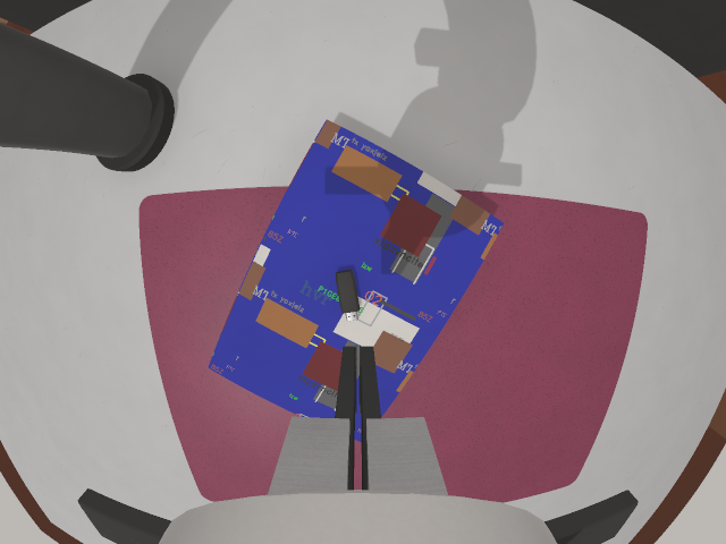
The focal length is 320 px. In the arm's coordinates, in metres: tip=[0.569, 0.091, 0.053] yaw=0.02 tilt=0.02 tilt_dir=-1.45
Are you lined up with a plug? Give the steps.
Plug: pixel (347, 294)
Spot straight below the gripper: (358, 311)
Error right in the image ≈ -0.008 m
Error up in the image ≈ 0.015 m
Image right, in the arm's axes = (cos(yaw), sin(yaw)) = (cos(0.02), sin(0.02)) = (1.000, 0.020)
Image up, in the arm's axes = (-sin(yaw), cos(yaw)) = (-0.020, 1.000)
Move = error right × image right + error up × image up = -0.008 × (1.000, 0.020) + 0.015 × (-0.020, 1.000) = (-0.008, 0.015) m
Target = tip + move = (0.569, 0.091) + (-0.008, 0.015) = (0.561, 0.106) m
Distance to move = √((-0.008)² + 0.015²) = 0.017 m
Lined up (within 0.02 m)? 0.017 < 0.02, so yes
